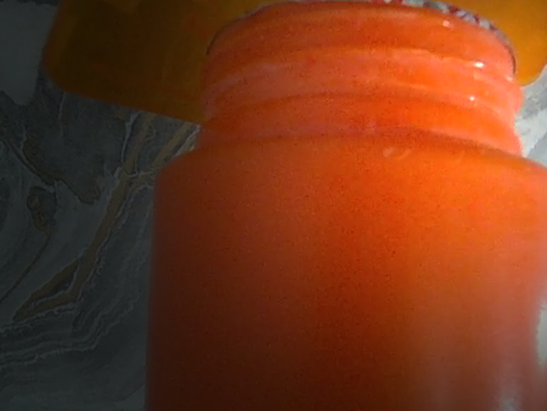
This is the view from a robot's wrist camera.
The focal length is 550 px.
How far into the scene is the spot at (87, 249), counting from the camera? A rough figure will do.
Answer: approximately 5 in
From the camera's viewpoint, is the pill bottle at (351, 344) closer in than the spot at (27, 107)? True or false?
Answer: true
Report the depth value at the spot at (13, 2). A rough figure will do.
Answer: approximately 5 in
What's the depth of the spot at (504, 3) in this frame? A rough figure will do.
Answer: approximately 3 in
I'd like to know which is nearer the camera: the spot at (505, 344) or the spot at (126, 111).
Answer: the spot at (505, 344)
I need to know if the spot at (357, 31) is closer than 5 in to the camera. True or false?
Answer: true
